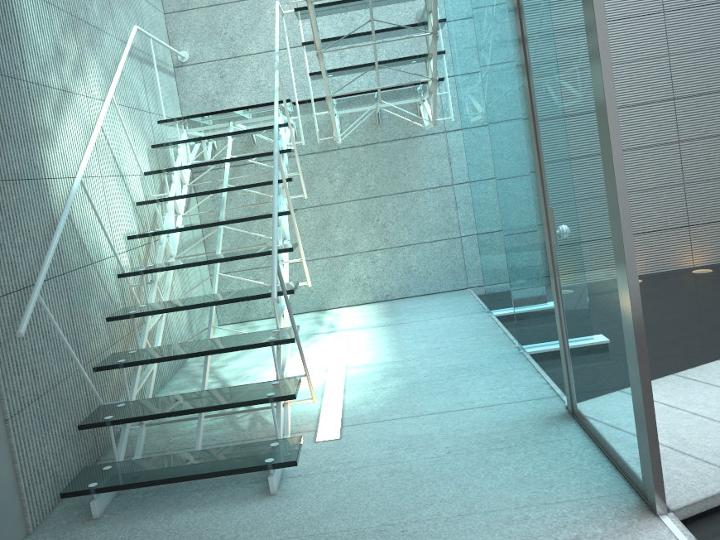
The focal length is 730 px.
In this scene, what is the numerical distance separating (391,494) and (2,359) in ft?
4.54

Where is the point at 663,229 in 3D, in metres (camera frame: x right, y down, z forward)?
(2.23, -0.30, 5.46)

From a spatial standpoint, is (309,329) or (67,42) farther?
(309,329)

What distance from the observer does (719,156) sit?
539 centimetres

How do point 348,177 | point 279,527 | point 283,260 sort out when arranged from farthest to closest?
point 348,177, point 283,260, point 279,527

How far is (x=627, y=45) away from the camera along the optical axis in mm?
5270

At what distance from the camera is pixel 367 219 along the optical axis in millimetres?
5624

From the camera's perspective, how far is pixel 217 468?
8.37 ft

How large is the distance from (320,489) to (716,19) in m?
4.59

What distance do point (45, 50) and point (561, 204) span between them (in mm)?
2295

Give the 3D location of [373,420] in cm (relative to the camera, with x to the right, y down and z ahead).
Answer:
(6, 63, 312)

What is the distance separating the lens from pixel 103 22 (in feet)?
13.1

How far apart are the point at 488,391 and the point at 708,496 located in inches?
48.3

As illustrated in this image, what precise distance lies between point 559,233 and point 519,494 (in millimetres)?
896

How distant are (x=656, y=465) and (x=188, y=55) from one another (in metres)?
4.55

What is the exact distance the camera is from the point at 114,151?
3.88m

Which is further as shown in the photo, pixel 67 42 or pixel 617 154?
pixel 67 42

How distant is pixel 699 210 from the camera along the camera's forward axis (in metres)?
5.43

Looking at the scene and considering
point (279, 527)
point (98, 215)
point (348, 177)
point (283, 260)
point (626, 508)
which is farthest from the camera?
point (348, 177)

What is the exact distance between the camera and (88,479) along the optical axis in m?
2.63

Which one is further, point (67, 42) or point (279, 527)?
point (67, 42)

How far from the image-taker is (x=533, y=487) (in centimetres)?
232

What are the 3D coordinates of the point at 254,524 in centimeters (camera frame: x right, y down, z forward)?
(-33, 80, 234)
